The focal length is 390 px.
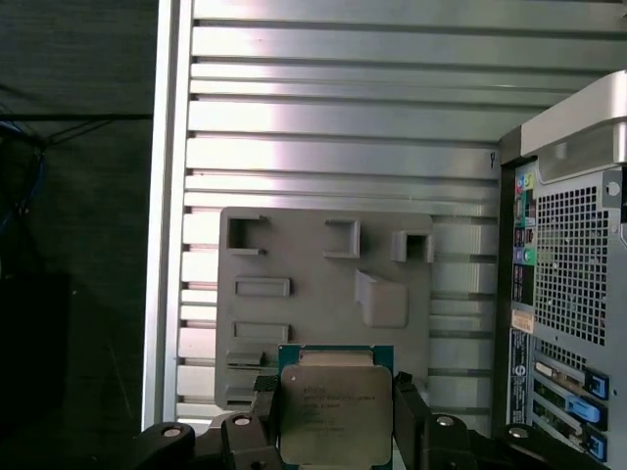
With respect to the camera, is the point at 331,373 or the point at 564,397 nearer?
the point at 331,373

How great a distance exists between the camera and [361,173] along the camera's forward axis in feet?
1.334

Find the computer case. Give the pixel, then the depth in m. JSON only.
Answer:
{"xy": [568, 274], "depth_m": 0.300}

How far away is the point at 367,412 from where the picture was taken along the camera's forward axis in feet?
0.483

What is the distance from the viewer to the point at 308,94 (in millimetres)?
408

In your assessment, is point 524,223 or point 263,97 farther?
point 263,97

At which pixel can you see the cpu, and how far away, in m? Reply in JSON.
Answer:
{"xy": [336, 424], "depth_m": 0.147}

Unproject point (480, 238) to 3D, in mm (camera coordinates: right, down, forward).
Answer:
(176, -1, 404)

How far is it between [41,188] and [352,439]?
1.456m

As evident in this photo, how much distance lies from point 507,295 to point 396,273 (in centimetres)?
11.2

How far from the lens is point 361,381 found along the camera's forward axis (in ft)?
0.484

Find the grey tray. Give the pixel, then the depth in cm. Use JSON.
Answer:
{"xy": [313, 293], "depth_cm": 39.8}

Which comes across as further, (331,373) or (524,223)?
(524,223)

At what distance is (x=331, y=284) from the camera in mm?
398

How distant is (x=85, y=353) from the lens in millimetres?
1243

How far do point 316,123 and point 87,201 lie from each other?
1.127 metres

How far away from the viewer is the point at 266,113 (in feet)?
1.341

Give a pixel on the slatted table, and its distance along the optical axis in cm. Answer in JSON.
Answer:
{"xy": [344, 148], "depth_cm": 40.7}

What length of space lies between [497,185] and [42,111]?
1.449m

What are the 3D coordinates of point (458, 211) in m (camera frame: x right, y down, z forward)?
(0.154, -0.029, 0.404)

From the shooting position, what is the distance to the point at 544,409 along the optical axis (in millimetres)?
357
